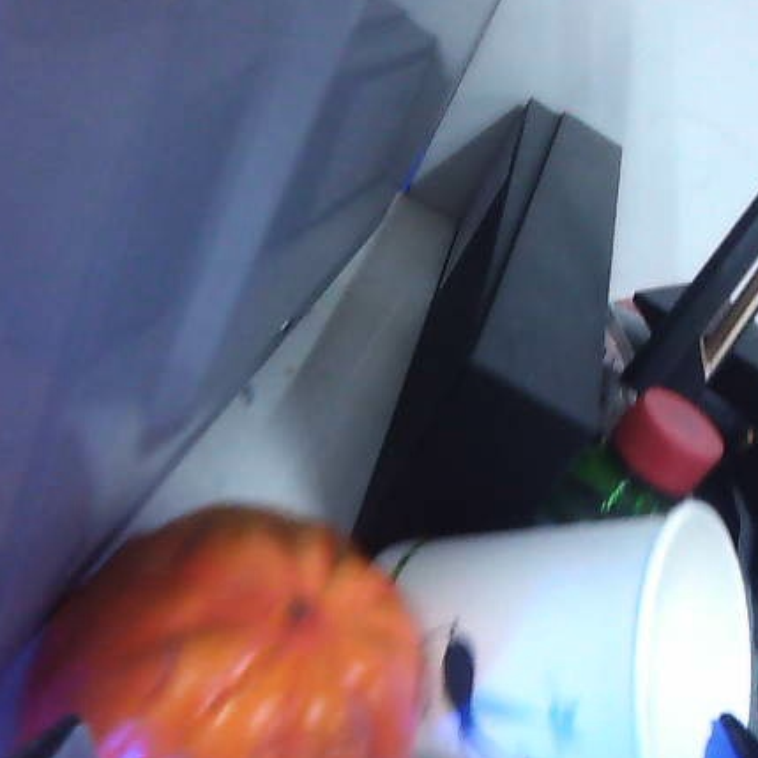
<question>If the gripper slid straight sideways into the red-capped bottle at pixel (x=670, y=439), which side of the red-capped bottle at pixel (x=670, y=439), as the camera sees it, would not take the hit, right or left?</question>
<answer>right</answer>
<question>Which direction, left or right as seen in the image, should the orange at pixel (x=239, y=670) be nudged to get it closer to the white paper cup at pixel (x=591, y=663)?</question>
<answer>right</answer>
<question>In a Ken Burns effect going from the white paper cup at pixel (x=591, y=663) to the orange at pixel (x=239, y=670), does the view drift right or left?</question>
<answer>left</answer>
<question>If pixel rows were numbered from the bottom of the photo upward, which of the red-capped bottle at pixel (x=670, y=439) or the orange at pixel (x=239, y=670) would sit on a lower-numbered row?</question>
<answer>the orange</answer>
